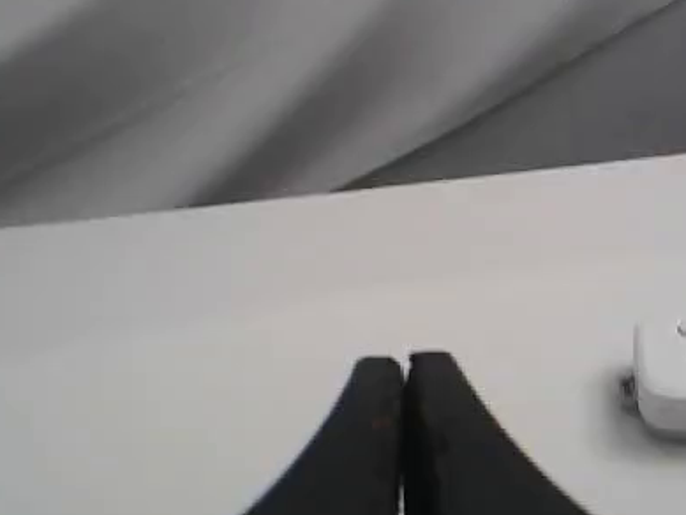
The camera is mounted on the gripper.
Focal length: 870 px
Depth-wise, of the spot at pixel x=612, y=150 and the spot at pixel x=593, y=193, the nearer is the spot at pixel x=593, y=193.
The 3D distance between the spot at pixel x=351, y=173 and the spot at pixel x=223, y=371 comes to 0.522 meters.
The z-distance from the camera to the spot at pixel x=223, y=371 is 0.545 meters.
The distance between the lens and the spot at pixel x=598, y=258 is 0.586 meters.
